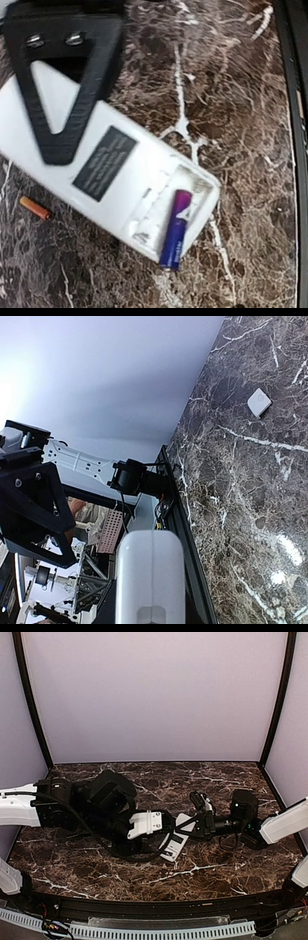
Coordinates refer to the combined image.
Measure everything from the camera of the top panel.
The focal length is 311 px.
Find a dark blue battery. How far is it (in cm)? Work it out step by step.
Pixel: (176, 228)
Endpoints: (168, 267), (184, 189)
Span in pixels = √((184 − 168)² + (267 − 189)²) = 80 px
Actual span ≈ 4.0 cm
Depth = focal length × actual span ÷ span in pixels = 311 × 4.0 ÷ 80 = 15.6 cm
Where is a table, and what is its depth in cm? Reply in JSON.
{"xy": [246, 71], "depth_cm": 31.9}
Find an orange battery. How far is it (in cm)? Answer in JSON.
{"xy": [34, 207], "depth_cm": 32.6}
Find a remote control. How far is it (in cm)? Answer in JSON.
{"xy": [146, 183], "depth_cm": 15.5}
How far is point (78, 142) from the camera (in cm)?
14.8
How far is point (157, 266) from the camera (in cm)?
28.9
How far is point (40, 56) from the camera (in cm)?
15.2
